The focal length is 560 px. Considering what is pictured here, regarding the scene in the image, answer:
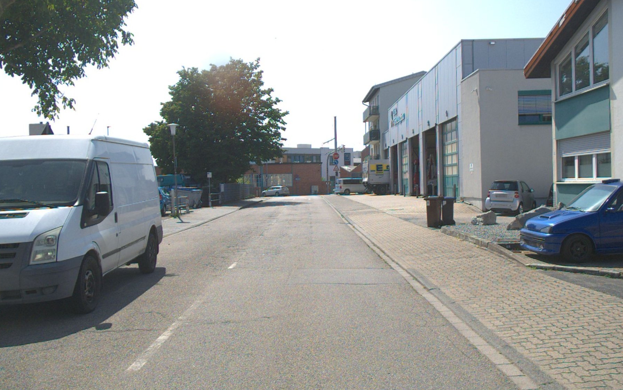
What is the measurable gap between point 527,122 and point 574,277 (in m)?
20.7

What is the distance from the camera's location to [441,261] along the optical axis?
10.5 m

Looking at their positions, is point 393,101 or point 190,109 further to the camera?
point 393,101

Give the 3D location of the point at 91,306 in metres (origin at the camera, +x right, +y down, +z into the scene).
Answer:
(-2.71, 1.31, 7.01)

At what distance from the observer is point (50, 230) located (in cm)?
664

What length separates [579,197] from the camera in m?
10.8

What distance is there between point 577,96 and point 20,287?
17057 millimetres

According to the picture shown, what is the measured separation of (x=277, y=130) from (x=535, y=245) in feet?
137

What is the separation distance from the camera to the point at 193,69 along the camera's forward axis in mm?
49113

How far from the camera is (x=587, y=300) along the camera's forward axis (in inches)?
265

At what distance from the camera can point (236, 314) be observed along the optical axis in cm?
677

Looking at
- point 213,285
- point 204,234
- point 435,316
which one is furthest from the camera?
point 204,234

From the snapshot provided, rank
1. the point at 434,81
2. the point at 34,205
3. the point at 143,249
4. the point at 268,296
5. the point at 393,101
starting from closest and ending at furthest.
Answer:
the point at 34,205 → the point at 268,296 → the point at 143,249 → the point at 434,81 → the point at 393,101

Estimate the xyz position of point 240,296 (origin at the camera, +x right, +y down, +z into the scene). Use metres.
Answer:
(-0.98, 1.34, 7.85)

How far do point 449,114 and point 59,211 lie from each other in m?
29.7

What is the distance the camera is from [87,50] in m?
15.4

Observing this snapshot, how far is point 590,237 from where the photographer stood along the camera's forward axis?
973 cm

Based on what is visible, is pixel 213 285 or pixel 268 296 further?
pixel 213 285

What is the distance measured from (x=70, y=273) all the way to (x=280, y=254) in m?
6.38

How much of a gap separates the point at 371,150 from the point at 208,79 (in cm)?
2964

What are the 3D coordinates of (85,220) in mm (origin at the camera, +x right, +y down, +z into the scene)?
(-2822, 296, 7088)

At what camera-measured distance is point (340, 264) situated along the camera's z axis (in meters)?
10.9

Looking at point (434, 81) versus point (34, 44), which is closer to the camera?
point (34, 44)
